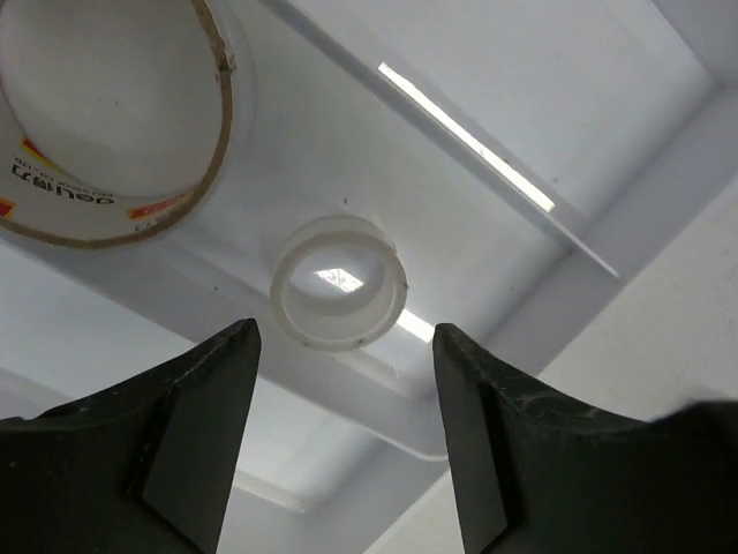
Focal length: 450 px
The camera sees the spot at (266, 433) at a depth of 0.22 m.
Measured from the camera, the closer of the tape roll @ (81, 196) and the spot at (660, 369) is the tape roll @ (81, 196).
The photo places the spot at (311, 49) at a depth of 0.15 m.
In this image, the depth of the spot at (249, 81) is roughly 0.15 m.
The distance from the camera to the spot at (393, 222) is 0.18 m.
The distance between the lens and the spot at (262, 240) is 0.18 m.
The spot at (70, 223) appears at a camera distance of 0.13 m.
